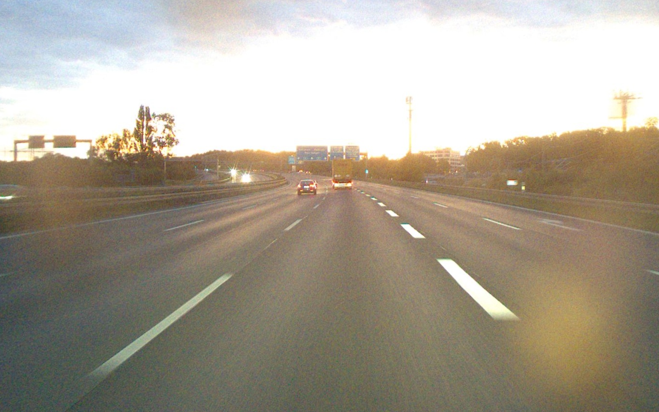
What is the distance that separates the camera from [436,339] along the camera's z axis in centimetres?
773

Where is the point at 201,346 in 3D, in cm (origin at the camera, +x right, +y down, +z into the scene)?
(-120, 126, 749)

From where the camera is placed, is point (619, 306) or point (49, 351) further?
point (619, 306)

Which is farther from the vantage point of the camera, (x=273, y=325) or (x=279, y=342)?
(x=273, y=325)

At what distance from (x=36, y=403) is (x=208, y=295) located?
5191 mm

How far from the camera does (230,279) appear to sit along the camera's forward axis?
1261 cm

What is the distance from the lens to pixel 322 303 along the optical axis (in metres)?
10.1

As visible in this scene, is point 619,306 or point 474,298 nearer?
point 619,306

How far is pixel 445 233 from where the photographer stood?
895 inches

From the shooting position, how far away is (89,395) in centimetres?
581

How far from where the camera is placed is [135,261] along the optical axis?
1542cm

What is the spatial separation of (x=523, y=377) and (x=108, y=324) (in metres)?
4.69

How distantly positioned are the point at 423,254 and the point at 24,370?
35.8ft

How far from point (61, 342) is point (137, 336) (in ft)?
2.33

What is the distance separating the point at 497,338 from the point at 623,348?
1205 mm

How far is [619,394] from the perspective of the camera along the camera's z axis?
18.6 feet

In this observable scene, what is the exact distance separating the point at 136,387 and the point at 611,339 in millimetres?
4537

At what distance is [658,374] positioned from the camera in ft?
20.4

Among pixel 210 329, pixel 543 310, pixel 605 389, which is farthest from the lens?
pixel 543 310

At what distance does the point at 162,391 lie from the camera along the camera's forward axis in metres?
5.89

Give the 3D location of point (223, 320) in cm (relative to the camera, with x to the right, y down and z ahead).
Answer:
(-118, 121, 887)

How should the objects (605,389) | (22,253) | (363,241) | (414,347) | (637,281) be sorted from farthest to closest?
(363,241), (22,253), (637,281), (414,347), (605,389)

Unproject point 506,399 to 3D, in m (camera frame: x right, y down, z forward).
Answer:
(1.28, 1.33, 5.65)
